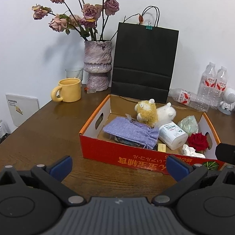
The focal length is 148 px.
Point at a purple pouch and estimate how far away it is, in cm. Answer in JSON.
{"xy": [132, 131], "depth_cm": 36.1}
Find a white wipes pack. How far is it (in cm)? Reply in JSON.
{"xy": [173, 135], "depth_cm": 36.7}
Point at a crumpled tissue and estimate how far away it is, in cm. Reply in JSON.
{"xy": [191, 151], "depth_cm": 33.2}
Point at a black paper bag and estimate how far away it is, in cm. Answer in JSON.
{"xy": [144, 61], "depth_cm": 57.1}
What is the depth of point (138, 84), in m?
0.623
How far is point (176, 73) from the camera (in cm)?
67.1
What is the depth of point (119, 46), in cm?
55.8
